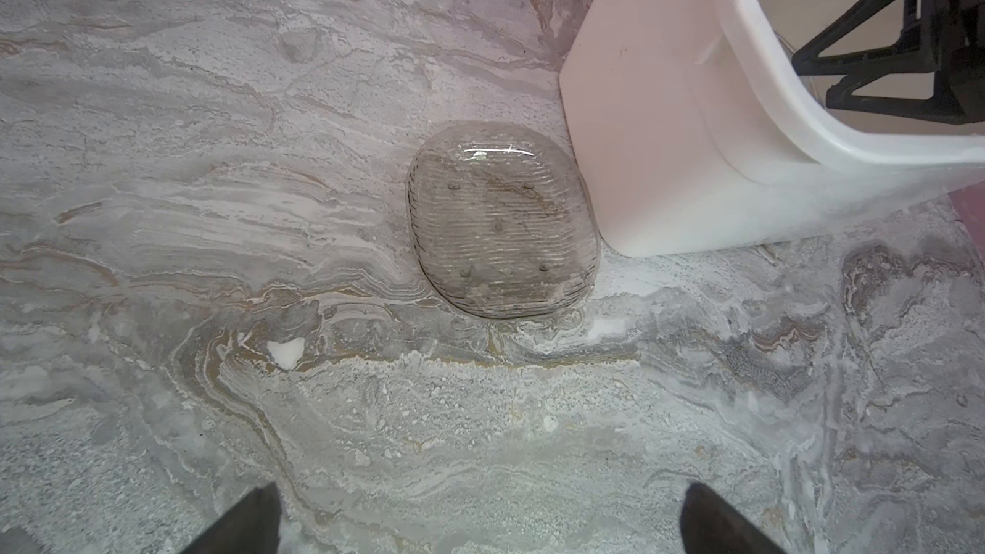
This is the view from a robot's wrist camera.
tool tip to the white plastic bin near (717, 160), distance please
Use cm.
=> roughly 20.7 centimetres
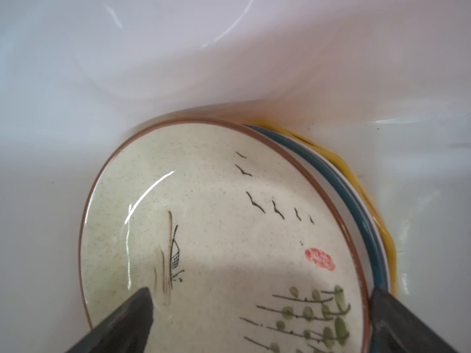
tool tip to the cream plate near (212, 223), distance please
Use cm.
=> roughly 5.7 centimetres
